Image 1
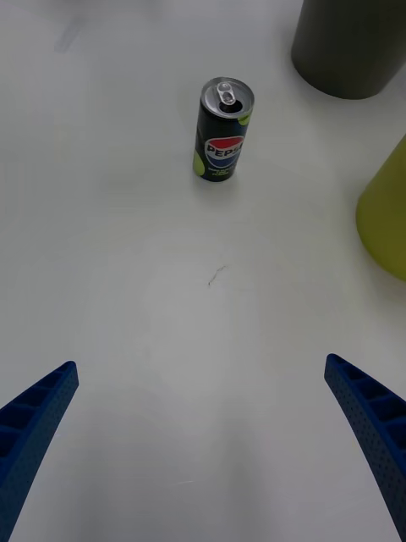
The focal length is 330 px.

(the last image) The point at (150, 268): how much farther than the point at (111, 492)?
3.0 in

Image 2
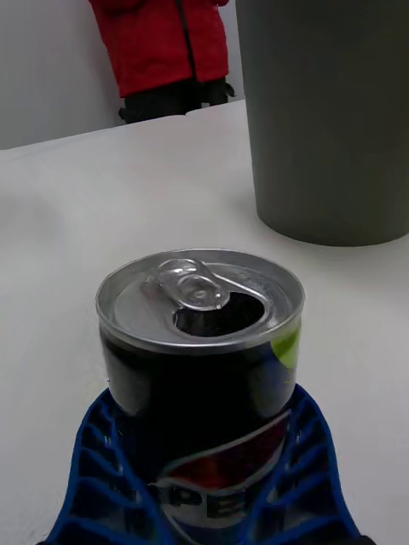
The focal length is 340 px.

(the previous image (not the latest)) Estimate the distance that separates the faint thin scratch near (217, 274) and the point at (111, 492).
8.5 in

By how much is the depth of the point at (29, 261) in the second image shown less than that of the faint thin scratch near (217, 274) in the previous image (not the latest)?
2.1 in

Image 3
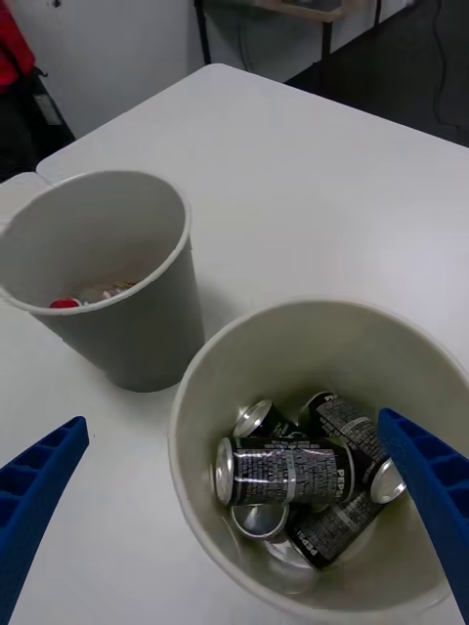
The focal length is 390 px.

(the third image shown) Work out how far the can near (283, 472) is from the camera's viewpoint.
11.9 in

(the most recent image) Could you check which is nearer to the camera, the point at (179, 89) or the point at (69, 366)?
The point at (69, 366)

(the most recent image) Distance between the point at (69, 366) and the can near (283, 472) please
15.1 in

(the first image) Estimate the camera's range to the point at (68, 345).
11.9 in

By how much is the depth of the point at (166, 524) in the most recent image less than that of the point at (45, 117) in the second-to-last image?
23.6 in

